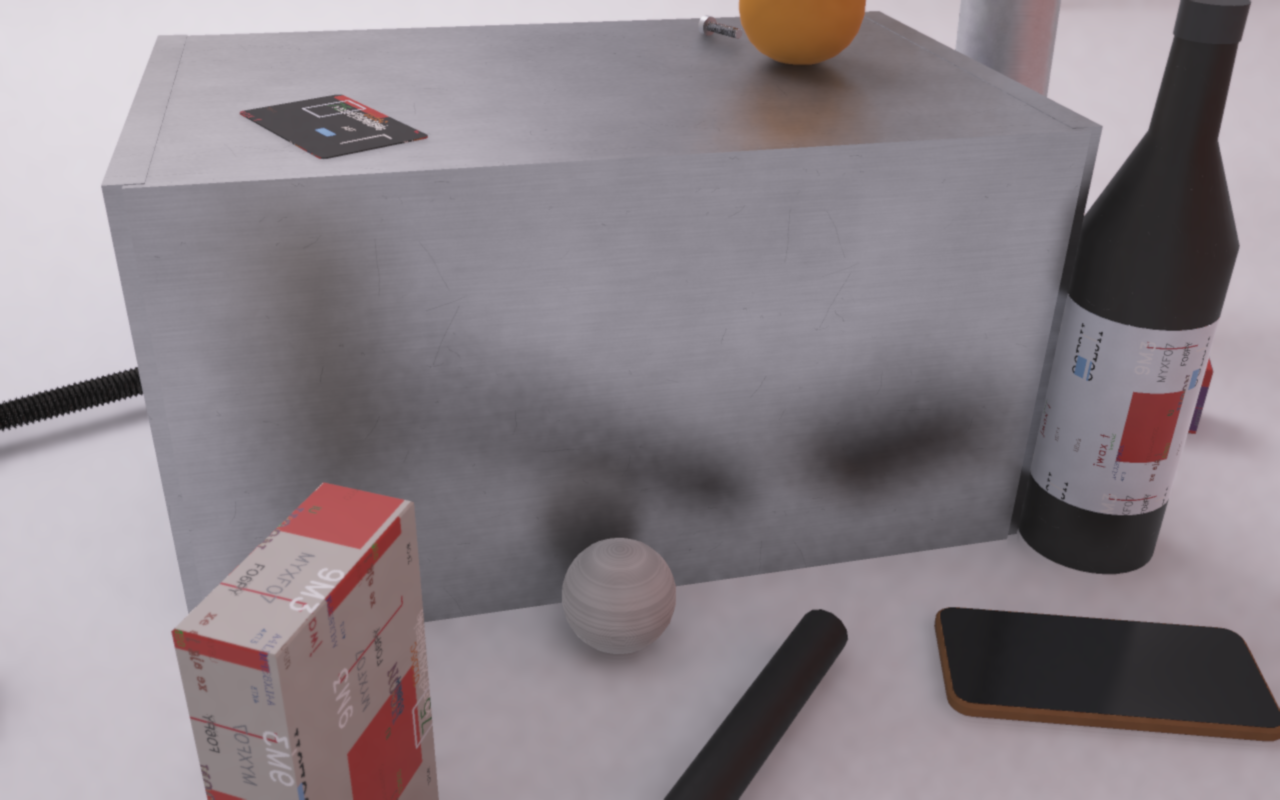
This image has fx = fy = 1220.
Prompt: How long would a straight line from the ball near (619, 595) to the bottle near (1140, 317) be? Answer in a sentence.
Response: The vector from the ball near (619, 595) to the bottle near (1140, 317) has a length of 290 millimetres.

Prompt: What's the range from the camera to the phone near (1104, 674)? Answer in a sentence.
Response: The phone near (1104, 674) is at a depth of 592 millimetres.

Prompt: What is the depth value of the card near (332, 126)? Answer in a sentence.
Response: The scene depth at the card near (332, 126) is 561 millimetres.

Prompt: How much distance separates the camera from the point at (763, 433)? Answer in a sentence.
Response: From the viewpoint of this photo, the point at (763, 433) is 623 millimetres away.

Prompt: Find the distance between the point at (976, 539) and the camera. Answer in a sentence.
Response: Looking through the camera, the point at (976, 539) is about 696 millimetres away.

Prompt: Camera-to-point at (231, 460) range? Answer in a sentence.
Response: The point at (231, 460) sits 556 millimetres from the camera.

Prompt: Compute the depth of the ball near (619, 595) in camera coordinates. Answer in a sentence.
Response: The distance from the camera to the ball near (619, 595) comes out to 577 millimetres.

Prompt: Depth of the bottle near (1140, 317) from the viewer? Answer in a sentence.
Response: From the lens, the bottle near (1140, 317) is about 601 millimetres away.

